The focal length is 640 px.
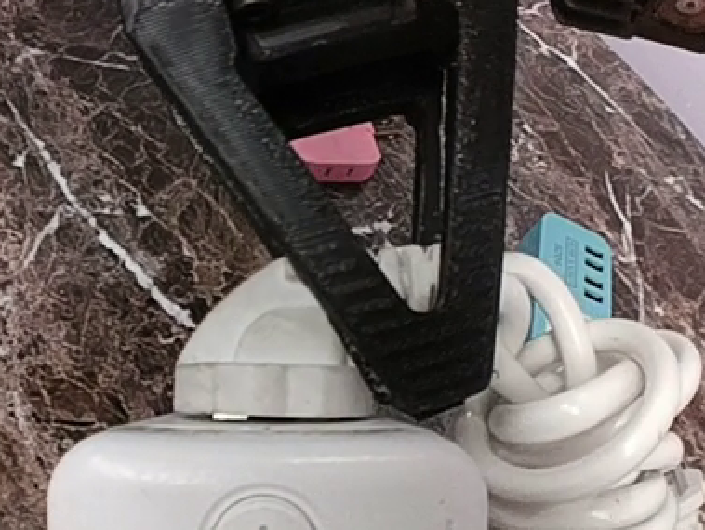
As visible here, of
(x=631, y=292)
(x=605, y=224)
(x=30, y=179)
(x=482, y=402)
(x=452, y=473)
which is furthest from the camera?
(x=605, y=224)

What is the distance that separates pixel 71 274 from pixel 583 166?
347 millimetres

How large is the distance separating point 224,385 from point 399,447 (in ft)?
0.098

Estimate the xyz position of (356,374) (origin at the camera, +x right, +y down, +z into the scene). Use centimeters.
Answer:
(0.1, 1.7, 9.6)

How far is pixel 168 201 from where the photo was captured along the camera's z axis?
30.9 centimetres

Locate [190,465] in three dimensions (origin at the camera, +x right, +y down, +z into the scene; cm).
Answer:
(-1.9, 2.4, 7.1)

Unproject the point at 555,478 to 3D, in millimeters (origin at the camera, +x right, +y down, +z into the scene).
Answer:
(40, 41, 115)

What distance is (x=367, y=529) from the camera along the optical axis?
71mm

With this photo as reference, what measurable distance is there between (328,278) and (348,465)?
3.2cm

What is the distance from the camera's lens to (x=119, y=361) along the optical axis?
257 millimetres

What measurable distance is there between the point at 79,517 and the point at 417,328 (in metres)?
0.056

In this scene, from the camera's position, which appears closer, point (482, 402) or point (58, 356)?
point (482, 402)

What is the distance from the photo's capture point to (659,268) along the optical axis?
1.340 ft

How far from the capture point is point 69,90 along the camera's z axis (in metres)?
0.328

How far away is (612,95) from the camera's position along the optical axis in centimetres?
51.3

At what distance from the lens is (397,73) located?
0.421 feet

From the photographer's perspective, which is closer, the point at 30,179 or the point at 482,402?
the point at 482,402

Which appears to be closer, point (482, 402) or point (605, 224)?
point (482, 402)

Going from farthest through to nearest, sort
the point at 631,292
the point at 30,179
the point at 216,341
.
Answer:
the point at 631,292 > the point at 30,179 > the point at 216,341

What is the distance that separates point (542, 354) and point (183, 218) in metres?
0.222

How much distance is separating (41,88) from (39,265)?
0.120 meters

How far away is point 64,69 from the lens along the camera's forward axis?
0.335 metres

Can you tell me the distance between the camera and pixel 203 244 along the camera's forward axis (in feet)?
0.991
